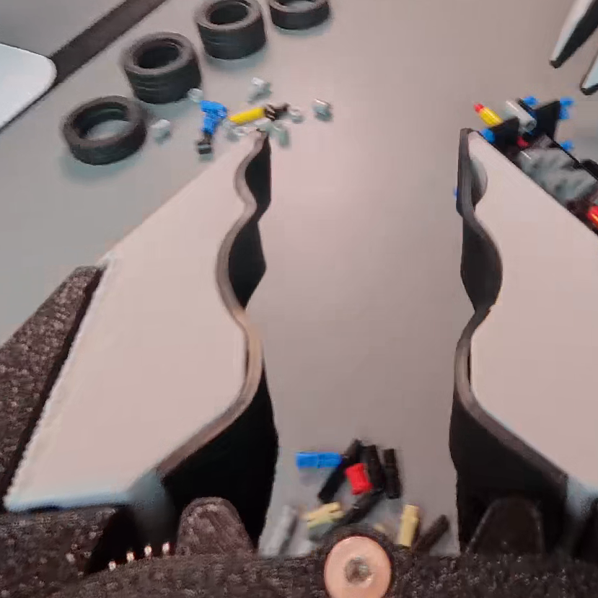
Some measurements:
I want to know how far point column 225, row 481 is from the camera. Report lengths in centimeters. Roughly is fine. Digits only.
8
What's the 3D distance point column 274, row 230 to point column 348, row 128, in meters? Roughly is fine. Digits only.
0.08
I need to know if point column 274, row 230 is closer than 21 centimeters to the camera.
No.
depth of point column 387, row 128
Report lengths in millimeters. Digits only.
312
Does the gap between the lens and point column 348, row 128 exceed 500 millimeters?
No.
